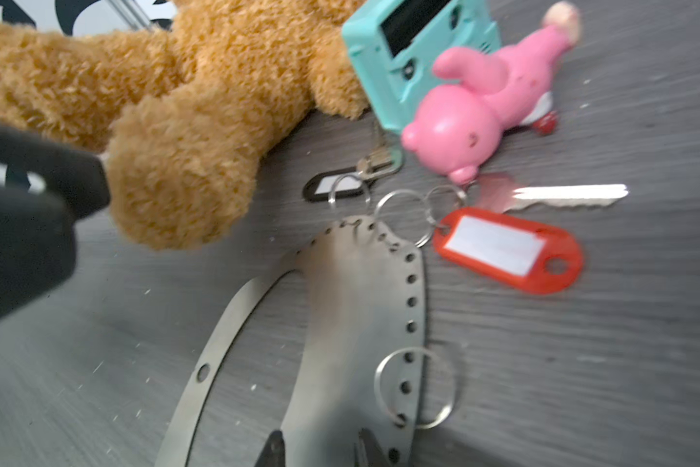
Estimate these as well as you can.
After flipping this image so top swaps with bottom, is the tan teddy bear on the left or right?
left

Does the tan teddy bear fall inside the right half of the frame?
no

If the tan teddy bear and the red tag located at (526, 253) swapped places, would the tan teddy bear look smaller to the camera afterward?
no

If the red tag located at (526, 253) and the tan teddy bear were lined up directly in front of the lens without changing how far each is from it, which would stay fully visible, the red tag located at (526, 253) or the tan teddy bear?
the red tag

